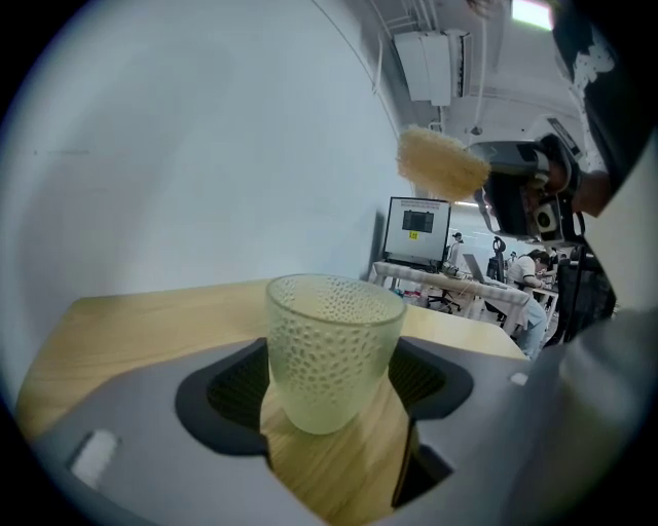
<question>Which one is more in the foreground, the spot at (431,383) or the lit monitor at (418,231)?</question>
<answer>The spot at (431,383).</answer>
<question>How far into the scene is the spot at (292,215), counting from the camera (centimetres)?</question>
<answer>48.8 cm.</answer>
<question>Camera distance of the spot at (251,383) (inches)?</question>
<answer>3.2 in.</answer>
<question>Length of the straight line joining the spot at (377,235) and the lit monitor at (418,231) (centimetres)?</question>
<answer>34.9 cm.</answer>
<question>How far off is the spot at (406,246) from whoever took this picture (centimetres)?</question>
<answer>98.3 cm.</answer>
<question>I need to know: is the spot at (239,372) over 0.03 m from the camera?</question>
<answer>Yes.</answer>
